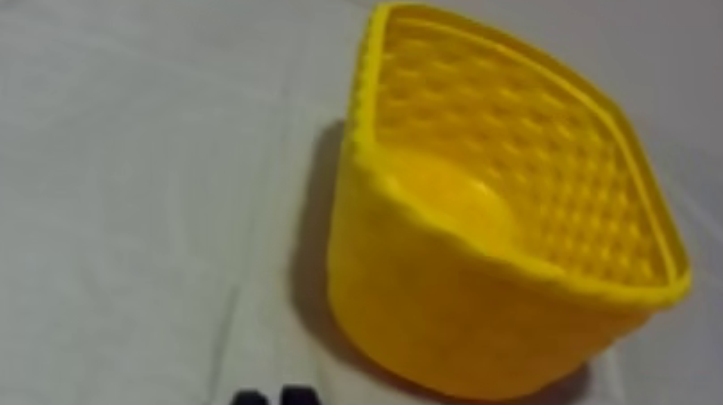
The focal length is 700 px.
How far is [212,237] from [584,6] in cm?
45.4

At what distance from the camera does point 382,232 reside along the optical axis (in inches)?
10.64

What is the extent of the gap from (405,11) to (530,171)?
0.139 m

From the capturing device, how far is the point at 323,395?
311 millimetres

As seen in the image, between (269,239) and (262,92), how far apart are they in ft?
0.467

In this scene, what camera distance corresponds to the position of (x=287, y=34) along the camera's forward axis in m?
0.552

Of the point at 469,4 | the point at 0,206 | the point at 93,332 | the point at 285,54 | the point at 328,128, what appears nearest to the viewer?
the point at 93,332

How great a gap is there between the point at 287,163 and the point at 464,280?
193mm

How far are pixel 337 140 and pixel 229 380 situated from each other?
0.209 meters

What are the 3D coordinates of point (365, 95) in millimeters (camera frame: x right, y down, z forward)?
(2, -45, 295)

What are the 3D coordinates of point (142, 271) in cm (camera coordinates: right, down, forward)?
(-10.7, 3.3, 32.8)

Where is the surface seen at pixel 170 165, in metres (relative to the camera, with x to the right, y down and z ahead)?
(-0.109, -0.022, 0.390)

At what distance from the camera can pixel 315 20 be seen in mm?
586

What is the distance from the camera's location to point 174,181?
381 mm

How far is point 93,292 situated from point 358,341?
0.127 m

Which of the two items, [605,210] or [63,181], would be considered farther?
[605,210]

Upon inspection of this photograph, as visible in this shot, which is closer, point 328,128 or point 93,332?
point 93,332

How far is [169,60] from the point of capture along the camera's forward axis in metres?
0.471

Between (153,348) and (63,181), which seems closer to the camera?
(153,348)

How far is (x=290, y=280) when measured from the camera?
0.359 metres

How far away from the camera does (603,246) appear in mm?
383

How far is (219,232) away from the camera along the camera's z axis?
36.5cm

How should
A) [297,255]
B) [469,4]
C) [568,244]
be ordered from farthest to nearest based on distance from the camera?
1. [469,4]
2. [568,244]
3. [297,255]
